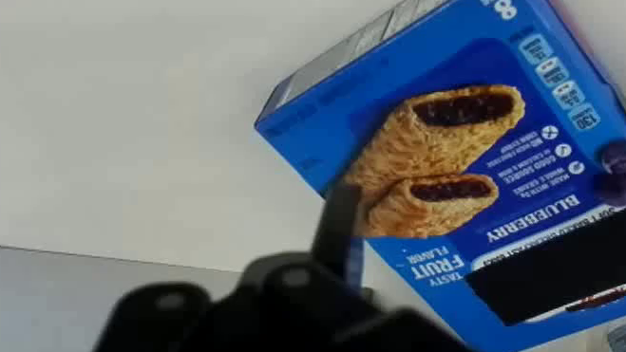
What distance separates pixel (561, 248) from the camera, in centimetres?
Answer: 32.9 cm from the camera.
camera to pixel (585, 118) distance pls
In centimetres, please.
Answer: I'd say 28.3 cm.
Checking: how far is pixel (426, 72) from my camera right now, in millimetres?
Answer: The camera is 289 mm from pixel (426, 72).
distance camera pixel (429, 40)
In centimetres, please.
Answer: 27.9 cm.
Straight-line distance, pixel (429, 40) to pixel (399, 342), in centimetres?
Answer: Roughly 20.5 cm in a straight line.
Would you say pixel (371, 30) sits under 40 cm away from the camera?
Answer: yes
